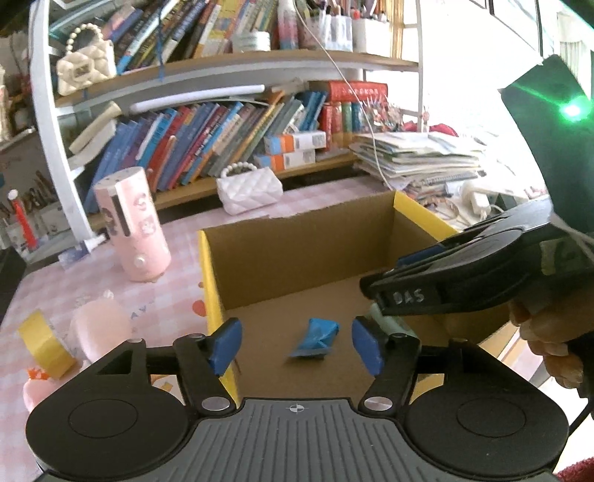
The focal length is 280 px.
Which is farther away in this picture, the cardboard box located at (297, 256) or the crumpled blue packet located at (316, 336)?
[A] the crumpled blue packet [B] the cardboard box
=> [B] the cardboard box
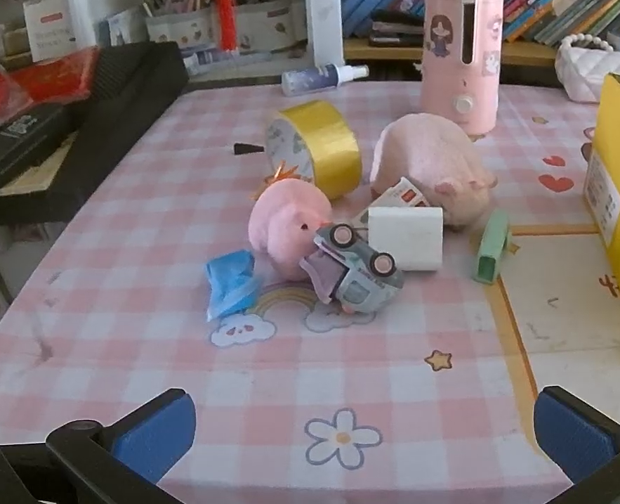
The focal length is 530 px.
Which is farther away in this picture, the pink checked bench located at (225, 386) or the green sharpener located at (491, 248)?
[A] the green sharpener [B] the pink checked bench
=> [A] the green sharpener
